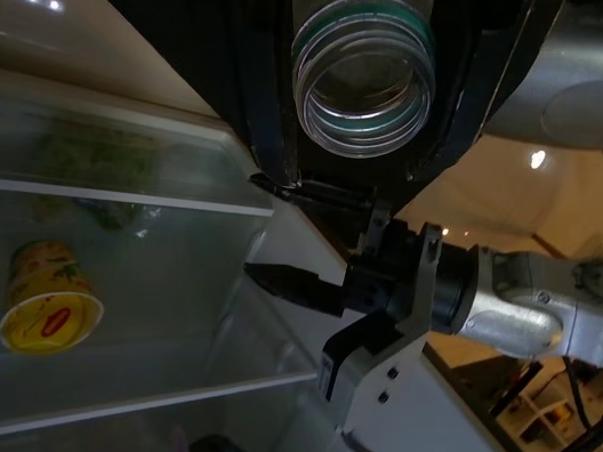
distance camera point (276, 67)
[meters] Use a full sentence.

Measured from the camera, point (276, 67) is 0.073 m away.

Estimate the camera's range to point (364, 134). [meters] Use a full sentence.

Along the camera's viewing axis, point (364, 134) is 0.095 m out.

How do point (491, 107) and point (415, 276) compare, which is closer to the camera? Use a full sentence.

When point (491, 107) and point (415, 276) are compared by distance to the camera, the closer is point (491, 107).

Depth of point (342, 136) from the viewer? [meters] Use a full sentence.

Seen from the camera, point (342, 136) lies at a depth of 0.096 m.

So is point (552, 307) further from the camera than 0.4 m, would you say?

No

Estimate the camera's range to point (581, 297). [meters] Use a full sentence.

The estimated depth of point (581, 297) from the camera is 0.253 m.

